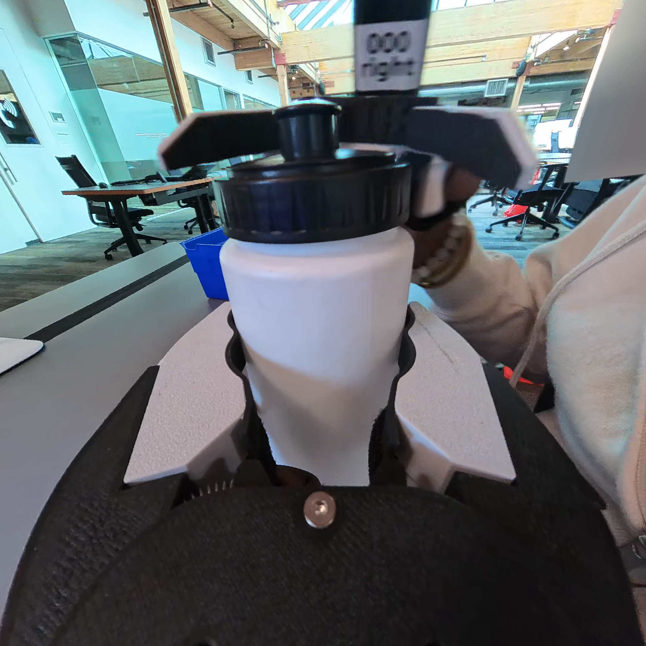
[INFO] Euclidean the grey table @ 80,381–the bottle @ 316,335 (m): 0.37
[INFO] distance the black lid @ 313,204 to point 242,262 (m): 0.03
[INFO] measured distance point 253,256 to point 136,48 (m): 6.81
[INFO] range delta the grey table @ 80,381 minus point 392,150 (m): 0.16
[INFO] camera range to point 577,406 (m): 0.19
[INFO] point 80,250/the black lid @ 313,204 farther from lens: point 80,250
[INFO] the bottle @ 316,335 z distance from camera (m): 0.08
